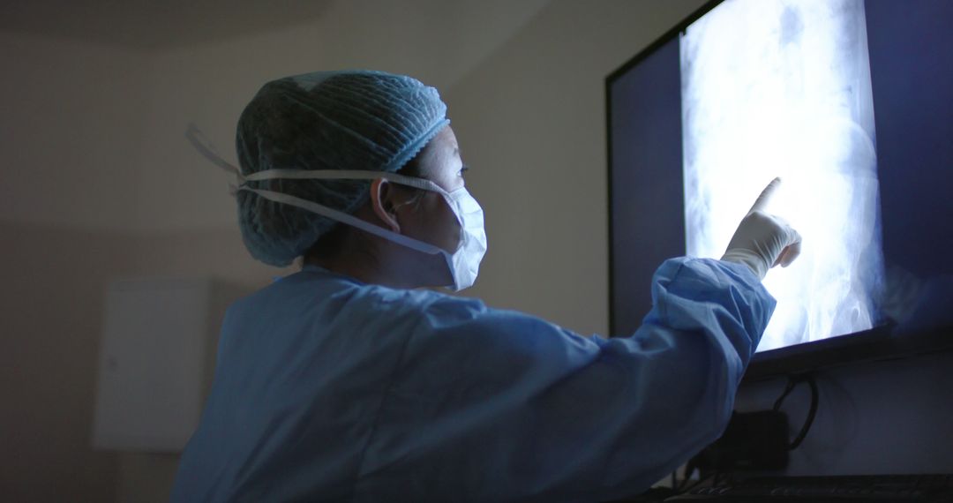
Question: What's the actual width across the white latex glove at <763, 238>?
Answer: 8 cm

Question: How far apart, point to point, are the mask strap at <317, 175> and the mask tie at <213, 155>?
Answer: 18 cm

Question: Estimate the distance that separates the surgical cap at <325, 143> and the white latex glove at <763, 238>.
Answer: 51 cm

